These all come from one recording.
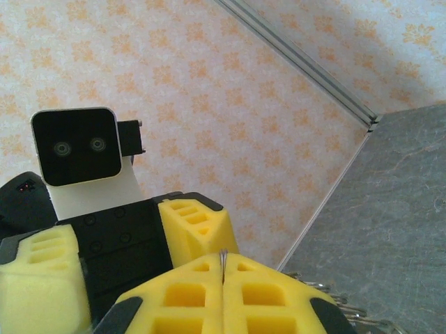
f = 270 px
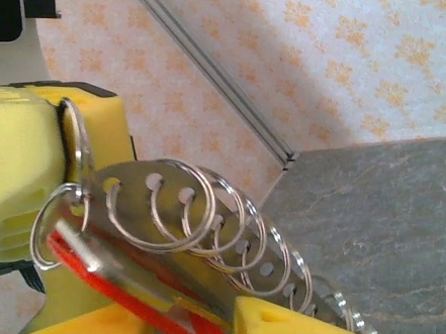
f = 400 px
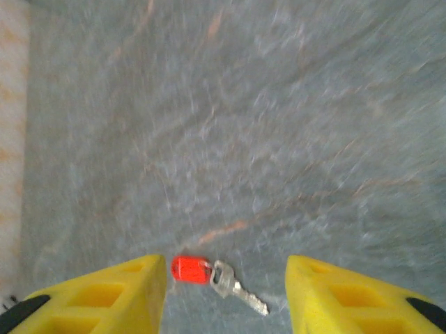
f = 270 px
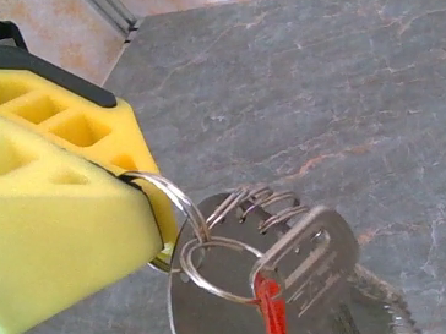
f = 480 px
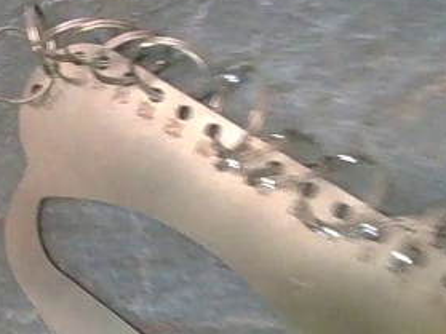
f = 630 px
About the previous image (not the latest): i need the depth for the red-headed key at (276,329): 3.0 inches.
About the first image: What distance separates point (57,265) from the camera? The depth is 3.5 inches.
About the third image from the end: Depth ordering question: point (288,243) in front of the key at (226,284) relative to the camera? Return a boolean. True
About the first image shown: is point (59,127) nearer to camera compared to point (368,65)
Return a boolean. True
